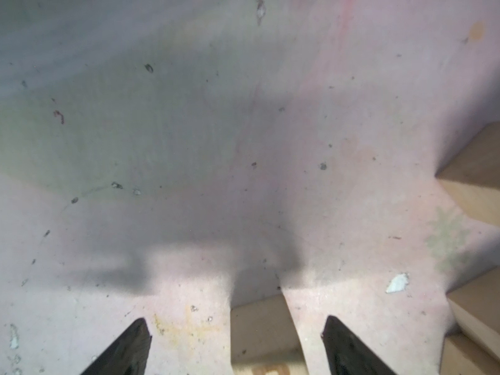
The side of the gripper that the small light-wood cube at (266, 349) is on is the right.
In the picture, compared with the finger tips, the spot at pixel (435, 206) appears higher.
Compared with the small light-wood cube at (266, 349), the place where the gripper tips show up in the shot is higher.
